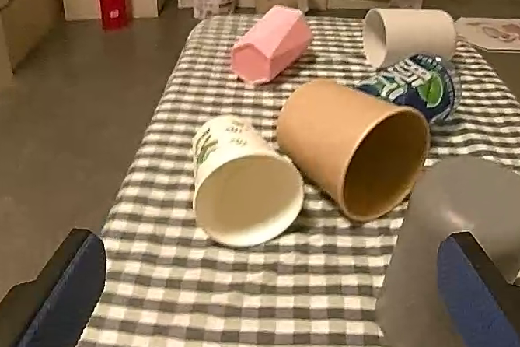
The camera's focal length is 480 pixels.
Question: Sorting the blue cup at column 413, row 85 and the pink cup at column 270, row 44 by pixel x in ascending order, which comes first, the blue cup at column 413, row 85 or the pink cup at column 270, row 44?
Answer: the pink cup

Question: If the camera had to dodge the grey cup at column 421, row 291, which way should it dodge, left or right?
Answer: left

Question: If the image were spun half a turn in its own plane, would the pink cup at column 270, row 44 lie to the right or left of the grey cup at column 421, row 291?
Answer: right

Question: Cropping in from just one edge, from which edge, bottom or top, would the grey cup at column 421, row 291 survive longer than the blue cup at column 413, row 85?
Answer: top

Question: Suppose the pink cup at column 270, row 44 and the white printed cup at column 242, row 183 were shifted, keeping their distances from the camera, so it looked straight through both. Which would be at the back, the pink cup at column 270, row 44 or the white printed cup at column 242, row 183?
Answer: the pink cup

